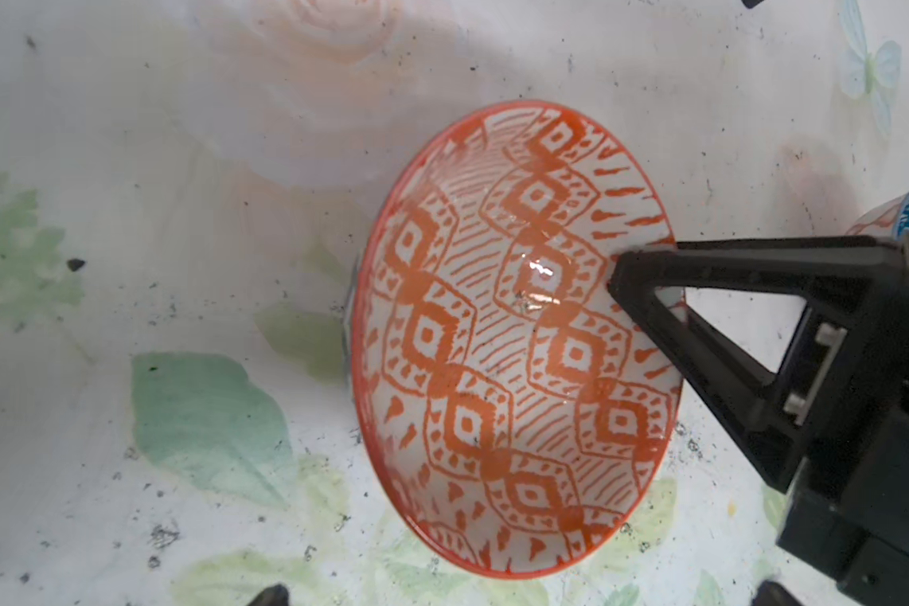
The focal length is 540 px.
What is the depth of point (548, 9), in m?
0.22
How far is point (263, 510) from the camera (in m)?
0.15
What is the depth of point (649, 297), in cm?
17.5
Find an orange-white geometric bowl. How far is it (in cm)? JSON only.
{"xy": [515, 392], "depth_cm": 18.1}
